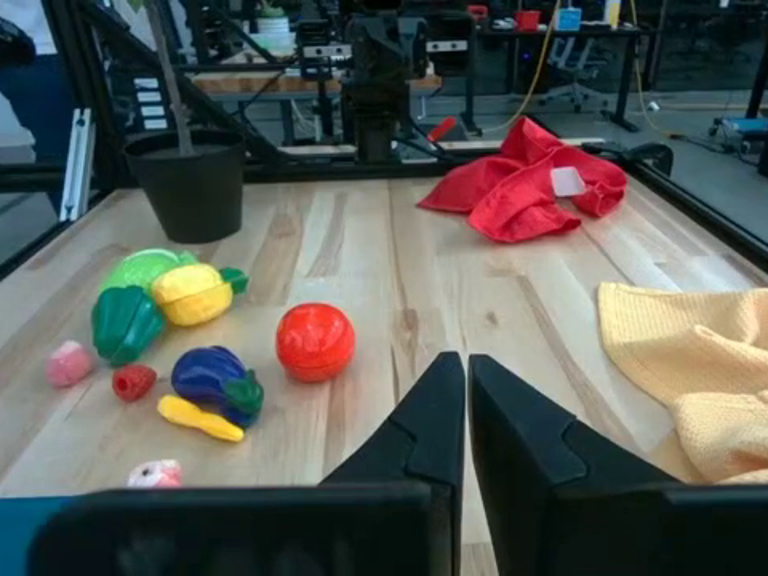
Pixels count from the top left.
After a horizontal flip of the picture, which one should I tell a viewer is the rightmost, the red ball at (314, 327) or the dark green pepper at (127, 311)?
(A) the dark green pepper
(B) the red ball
A
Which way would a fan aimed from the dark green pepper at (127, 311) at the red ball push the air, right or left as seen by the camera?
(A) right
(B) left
A
